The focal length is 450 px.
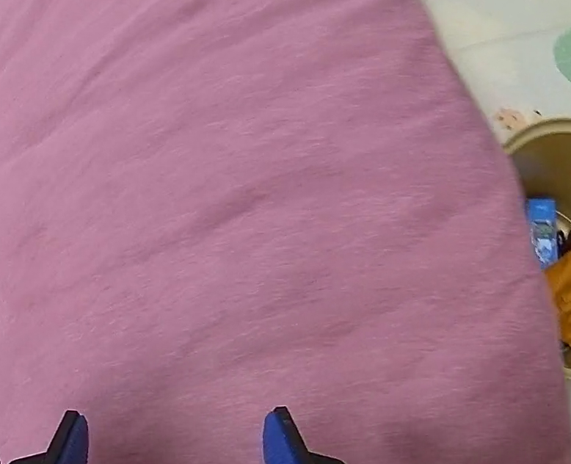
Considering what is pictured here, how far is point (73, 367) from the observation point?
253 mm

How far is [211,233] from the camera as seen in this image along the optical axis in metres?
0.248

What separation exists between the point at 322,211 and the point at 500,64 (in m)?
0.707

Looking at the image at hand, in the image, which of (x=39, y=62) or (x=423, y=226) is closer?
(x=423, y=226)

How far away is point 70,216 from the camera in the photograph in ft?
0.928

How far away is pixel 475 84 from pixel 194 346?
28.70 inches

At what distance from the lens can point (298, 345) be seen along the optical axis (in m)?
0.218

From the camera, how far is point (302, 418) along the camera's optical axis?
0.207m

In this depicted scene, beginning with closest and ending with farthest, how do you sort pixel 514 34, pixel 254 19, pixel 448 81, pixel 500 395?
pixel 500 395, pixel 448 81, pixel 254 19, pixel 514 34

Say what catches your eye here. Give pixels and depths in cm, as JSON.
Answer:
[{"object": "pink sheet", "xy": [104, 145], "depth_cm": 28.9}, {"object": "blue box", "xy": [544, 233], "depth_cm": 58.0}]

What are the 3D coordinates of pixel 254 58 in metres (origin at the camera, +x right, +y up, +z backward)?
(-0.015, 0.110, -0.271)

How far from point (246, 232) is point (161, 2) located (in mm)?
203

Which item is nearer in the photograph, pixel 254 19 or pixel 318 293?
pixel 318 293

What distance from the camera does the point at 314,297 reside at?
222 mm

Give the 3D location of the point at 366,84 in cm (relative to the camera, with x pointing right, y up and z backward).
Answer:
(4.9, 8.5, -24.8)

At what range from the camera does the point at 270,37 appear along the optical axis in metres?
0.272

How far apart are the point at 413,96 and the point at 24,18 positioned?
0.380m

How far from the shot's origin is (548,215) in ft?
1.918
